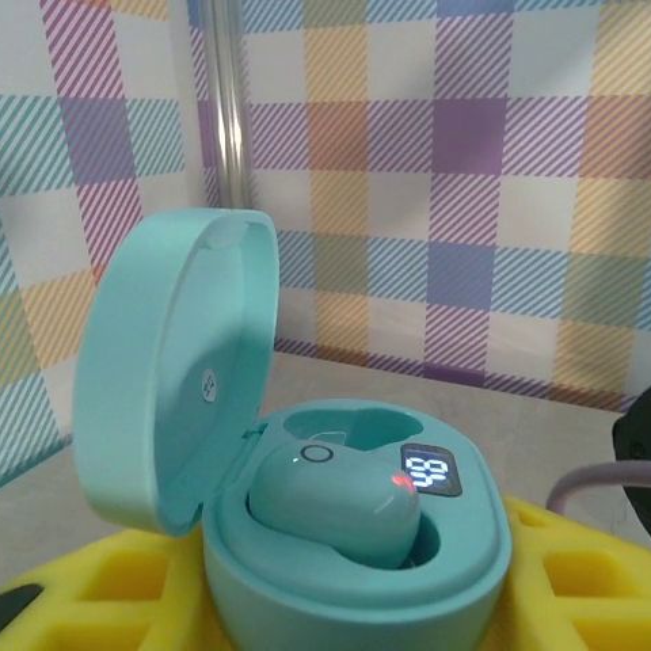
If the wrist rolled 180 degrees so the camera is upside down, would the lid show up to the left or right of the seated earbud at [328, 494]? -> right
Asked to hand over the left-hand one of the two as seen in the picture, which would you give, the lid or the seated earbud at [328, 494]? -> the lid
If this photo were flipped upside down, would the lid appear below the seated earbud at [328, 494]? -> yes
Measuring in pixels up from the bottom edge of the photo, is the seated earbud at [328, 494] at a greater height than the lid? -> no
